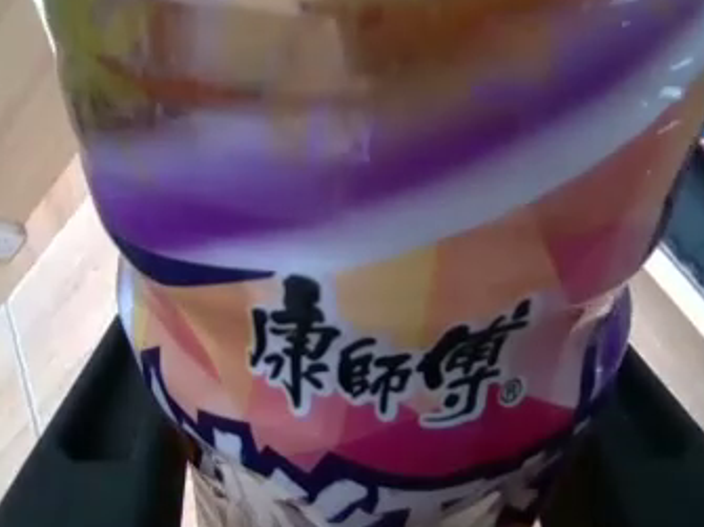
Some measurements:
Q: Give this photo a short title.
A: Close-up of a colourful Master Kong label
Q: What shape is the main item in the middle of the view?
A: It is rounded like a cylinder, with a narrower waist partway down.
Q: Compute the depth of point (36, 343) in camera coordinates. Answer in a sentence.
A: The z-distance from the camera to point (36, 343) is 458 mm.
Q: Please tell me the depth of point (700, 368) as seen from the camera. Answer in a sentence.
A: Along the camera's viewing axis, point (700, 368) is 677 mm out.
Q: Is the bottle located at (387, 215) in front of point (15, 360), as seen from the camera? Reply YES or NO.
A: YES
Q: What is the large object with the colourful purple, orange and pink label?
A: It looks like a plastic drink bottle with a Chinese brand name on its label.
